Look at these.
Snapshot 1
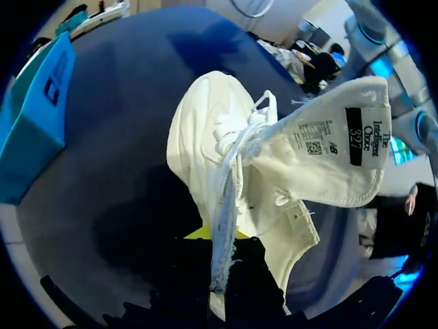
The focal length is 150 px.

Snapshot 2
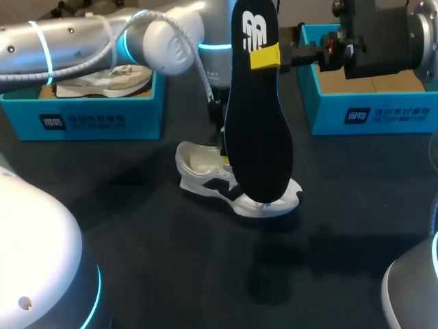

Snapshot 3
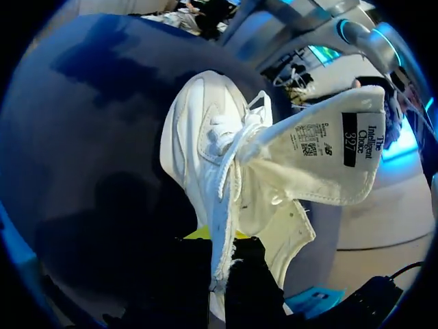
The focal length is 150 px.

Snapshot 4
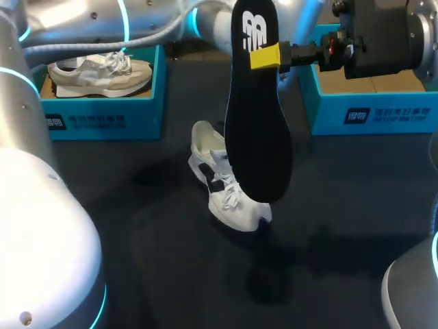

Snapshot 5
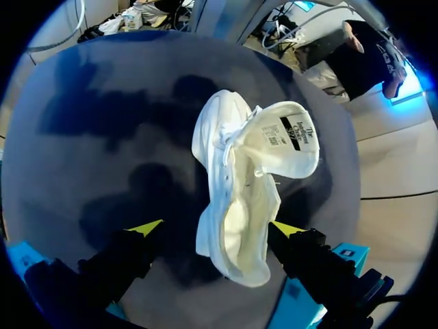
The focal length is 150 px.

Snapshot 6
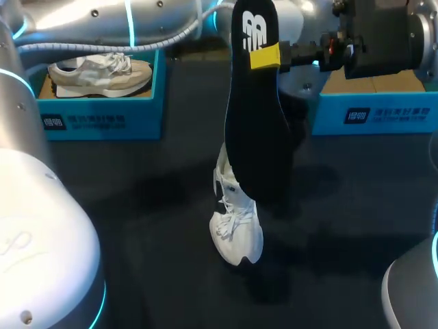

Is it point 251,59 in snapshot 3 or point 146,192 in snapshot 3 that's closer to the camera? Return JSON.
{"answer": "point 146,192 in snapshot 3"}
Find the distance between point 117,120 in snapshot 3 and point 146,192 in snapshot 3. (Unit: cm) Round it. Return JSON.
{"answer_cm": 12}
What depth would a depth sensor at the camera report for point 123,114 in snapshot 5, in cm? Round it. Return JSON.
{"answer_cm": 21}
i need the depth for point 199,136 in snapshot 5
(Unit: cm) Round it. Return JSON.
{"answer_cm": 22}
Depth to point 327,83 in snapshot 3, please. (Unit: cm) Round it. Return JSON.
{"answer_cm": 167}
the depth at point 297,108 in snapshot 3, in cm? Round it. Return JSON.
{"answer_cm": 46}
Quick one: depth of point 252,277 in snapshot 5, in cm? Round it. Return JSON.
{"answer_cm": 13}
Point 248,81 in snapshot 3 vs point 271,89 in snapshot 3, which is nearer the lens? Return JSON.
{"answer": "point 248,81 in snapshot 3"}
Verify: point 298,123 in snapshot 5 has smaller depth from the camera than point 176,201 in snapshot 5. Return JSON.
{"answer": true}
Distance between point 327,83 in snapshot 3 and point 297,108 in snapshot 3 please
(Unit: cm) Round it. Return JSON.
{"answer_cm": 238}
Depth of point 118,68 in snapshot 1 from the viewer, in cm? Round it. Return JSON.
{"answer_cm": 22}
